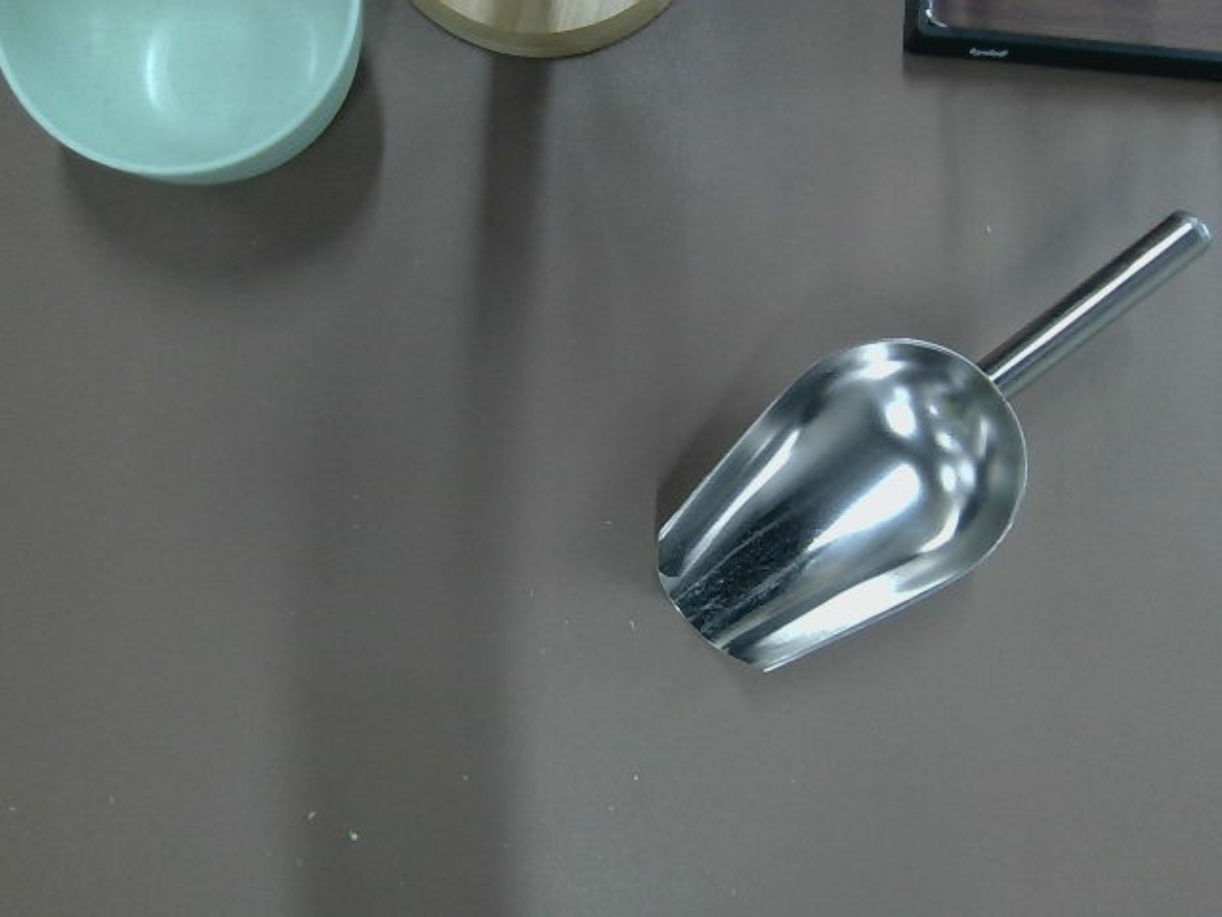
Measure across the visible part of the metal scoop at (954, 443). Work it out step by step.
Actual size ≈ 8.3 cm
Edge pixels: (900, 340), (1003, 536)
Size in pixels = √((1003 − 900)² + (536 − 340)²) = 221 px
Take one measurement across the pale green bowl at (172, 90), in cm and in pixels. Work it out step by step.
Actual size ≈ 11.7 cm
Edge pixels: (14, 91), (346, 91)
Size in pixels = 346 − 14 = 332 px
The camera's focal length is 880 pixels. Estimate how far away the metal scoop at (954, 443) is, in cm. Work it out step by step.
Distance from the camera = focal length × actual size ÷ size in pixels = 880 × 8.3 ÷ 221 = 33.0 cm
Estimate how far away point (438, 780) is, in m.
0.364
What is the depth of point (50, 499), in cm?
36.6
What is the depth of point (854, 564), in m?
0.348
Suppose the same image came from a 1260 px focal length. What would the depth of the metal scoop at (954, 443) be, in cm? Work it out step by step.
Distance from the camera = focal length × actual size ÷ size in pixels = 1260 × 8.3 ÷ 221 = 47.3 cm
